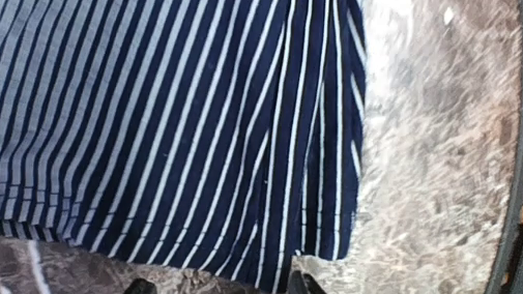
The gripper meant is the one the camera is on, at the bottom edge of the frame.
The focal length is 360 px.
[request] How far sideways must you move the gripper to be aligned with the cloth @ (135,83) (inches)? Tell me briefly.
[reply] Maybe 1.2 inches to the left.
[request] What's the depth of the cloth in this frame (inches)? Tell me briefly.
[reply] 4.9 inches, roughly.
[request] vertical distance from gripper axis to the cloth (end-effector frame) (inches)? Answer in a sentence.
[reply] Move 1.7 inches up.
